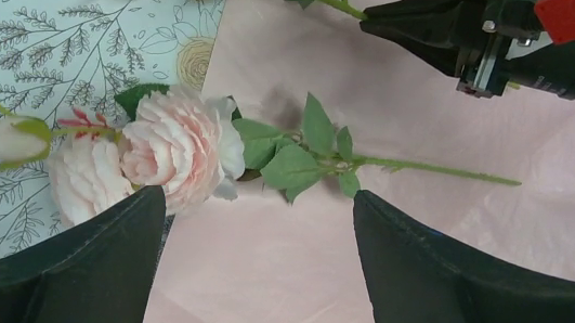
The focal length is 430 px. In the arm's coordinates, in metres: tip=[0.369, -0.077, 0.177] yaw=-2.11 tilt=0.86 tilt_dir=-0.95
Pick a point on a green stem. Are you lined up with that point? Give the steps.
Green stem: at (364, 160)
Where the gripper would land if lowered vertically: (192, 164)
Offset right in the picture ≈ 0.163 m
Offset up in the picture ≈ -0.015 m
Picture right, in the arm's axes = (cos(yaw), sin(yaw)) = (cos(-2.11), sin(-2.11)) = (-0.513, -0.858)
Picture up, in the arm's axes = (-sin(yaw), cos(yaw)) = (0.858, -0.513)
Move = offset right * picture right + offset up * picture up = 0.163 * (-0.513, -0.858) + (-0.015) * (0.858, -0.513) = (-0.096, -0.132) m
Target = tip + move = (0.369, -0.077) + (-0.096, -0.132) = (0.273, -0.209) m
Length of the move = sqrt((-0.096)^2 + (-0.132)^2) = 0.163 m
Lined up (within 0.02 m)? 0.163 >= 0.02, so no
